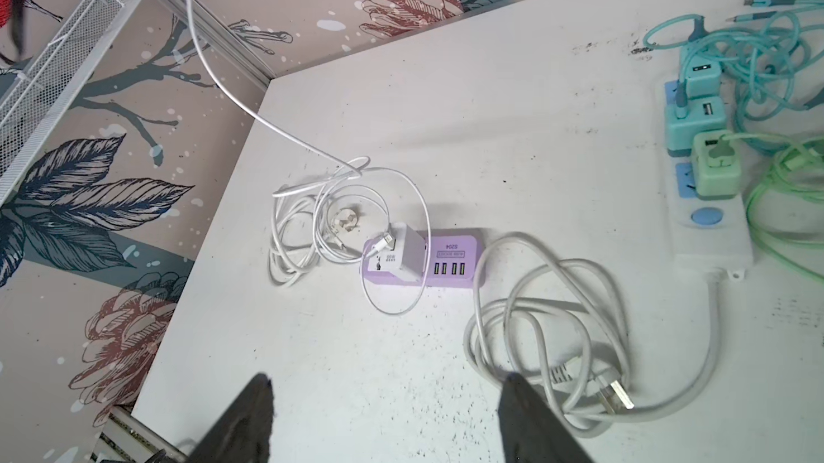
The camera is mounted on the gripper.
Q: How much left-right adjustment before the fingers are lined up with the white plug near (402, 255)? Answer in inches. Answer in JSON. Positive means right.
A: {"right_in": 0.8}
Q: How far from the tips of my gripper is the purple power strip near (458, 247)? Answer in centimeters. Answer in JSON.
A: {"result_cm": 34.6}
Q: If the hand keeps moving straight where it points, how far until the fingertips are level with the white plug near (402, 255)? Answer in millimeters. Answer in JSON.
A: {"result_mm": 266}
